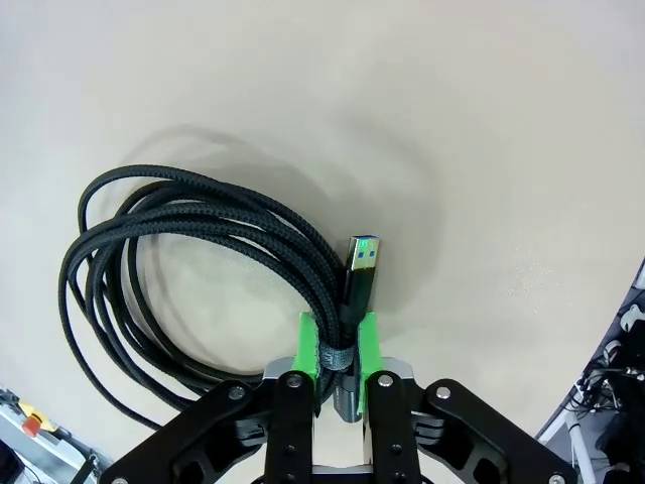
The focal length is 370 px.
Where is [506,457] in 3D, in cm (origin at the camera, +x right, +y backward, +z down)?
(4.6, -7.3, 5.2)

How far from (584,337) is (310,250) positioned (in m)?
0.14

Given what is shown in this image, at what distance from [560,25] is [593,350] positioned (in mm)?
148

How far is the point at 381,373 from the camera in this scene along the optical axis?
105 mm

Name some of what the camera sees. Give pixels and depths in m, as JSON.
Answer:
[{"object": "upright USB plug", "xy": [360, 263], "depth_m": 0.132}]

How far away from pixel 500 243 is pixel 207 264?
0.12 m

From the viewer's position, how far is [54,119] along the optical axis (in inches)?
5.51

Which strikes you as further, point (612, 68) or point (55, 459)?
point (55, 459)

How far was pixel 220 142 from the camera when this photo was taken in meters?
0.13

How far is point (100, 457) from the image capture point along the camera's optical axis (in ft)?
2.12

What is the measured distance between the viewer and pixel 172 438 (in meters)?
0.08

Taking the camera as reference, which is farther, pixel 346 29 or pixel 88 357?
pixel 88 357

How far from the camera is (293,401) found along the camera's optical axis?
0.309 ft

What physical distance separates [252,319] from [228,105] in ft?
0.31

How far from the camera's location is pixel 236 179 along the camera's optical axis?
138 mm

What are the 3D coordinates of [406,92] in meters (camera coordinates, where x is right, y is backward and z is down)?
(0.028, -0.114, -0.054)

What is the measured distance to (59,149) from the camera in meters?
0.15

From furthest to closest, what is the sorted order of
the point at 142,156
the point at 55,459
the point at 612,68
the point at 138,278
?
the point at 55,459 > the point at 138,278 > the point at 142,156 > the point at 612,68
